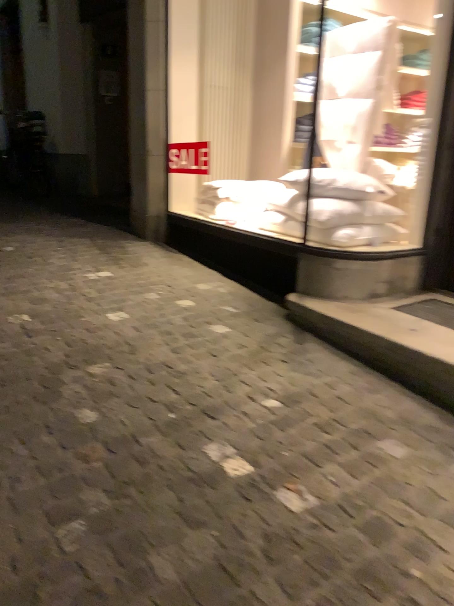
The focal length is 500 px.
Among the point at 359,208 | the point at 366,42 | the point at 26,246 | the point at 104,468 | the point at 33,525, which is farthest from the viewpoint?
the point at 26,246

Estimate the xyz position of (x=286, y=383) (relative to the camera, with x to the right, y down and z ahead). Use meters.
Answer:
(0.28, 0.40, 2.29)

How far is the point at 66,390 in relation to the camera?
2.12 metres

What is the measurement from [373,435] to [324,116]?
276cm

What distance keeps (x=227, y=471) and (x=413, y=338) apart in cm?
122

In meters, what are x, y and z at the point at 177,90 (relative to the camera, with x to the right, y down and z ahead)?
(-0.43, -1.81, 4.36)

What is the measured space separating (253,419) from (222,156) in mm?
3303

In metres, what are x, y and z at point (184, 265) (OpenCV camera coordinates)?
(-0.33, -0.25, 3.98)

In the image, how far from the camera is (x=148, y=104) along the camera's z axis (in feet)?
14.4

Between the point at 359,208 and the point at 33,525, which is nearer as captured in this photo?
the point at 33,525

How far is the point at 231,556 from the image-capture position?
137cm

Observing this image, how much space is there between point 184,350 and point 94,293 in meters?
0.96

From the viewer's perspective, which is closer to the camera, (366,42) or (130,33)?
(366,42)

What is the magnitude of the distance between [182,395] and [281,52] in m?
3.56

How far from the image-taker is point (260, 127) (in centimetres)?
480

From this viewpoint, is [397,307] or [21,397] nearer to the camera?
[21,397]

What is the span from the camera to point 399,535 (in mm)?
1483

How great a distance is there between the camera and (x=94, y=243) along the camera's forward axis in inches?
172

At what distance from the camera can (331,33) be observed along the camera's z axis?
373cm

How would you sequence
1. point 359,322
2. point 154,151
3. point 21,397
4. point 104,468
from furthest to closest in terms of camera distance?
point 154,151 > point 359,322 > point 21,397 > point 104,468

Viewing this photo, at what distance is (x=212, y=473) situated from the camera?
168cm

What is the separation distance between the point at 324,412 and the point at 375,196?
1662mm

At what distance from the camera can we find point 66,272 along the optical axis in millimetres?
3584
